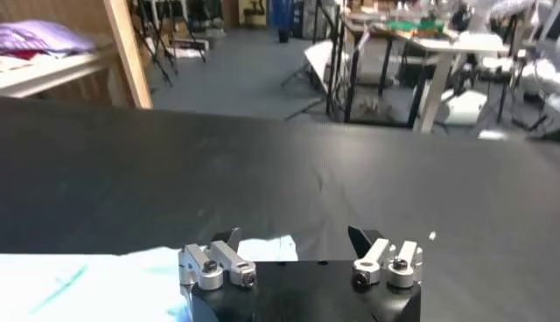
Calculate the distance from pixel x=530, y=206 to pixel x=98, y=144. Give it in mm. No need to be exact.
584
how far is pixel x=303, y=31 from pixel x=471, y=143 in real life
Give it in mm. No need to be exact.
5964
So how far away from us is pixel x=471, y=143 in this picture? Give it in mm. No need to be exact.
459
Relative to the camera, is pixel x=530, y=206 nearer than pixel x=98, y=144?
Yes.
